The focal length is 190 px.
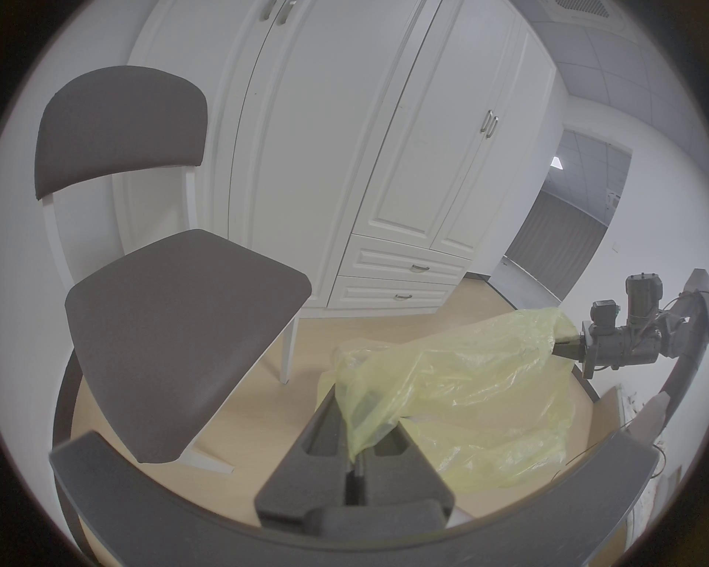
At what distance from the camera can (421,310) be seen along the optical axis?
116.2 cm

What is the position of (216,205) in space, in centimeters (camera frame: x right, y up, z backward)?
(-39.2, 22.6, -44.8)

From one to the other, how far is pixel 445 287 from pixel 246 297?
1.073m

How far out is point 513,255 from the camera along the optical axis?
475.2 centimetres

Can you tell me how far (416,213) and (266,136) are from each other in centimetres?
56.9

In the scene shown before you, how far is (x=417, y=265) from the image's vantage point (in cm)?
87.7

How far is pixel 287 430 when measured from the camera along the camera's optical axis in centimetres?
46.9

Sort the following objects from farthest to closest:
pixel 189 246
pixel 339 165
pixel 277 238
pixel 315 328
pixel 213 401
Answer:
1. pixel 315 328
2. pixel 277 238
3. pixel 339 165
4. pixel 189 246
5. pixel 213 401

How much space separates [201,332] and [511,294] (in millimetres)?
3342

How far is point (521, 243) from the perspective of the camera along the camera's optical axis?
452.5 centimetres

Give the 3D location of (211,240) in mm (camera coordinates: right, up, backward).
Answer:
(-333, 101, -375)

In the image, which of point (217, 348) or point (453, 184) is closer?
point (217, 348)

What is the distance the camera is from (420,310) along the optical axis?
115.2 centimetres

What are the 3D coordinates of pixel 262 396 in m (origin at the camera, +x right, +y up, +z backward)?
(-0.296, -0.361, -0.524)

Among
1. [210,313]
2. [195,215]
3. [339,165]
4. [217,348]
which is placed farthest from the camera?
[339,165]

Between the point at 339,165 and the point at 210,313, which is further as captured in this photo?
the point at 339,165

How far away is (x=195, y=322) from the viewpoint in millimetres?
211

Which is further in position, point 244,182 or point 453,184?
point 453,184

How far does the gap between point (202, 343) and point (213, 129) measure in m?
0.506

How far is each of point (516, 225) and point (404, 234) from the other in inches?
86.91

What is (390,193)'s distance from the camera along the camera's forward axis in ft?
1.998

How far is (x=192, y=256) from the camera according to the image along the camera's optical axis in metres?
0.309

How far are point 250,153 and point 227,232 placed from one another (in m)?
0.244
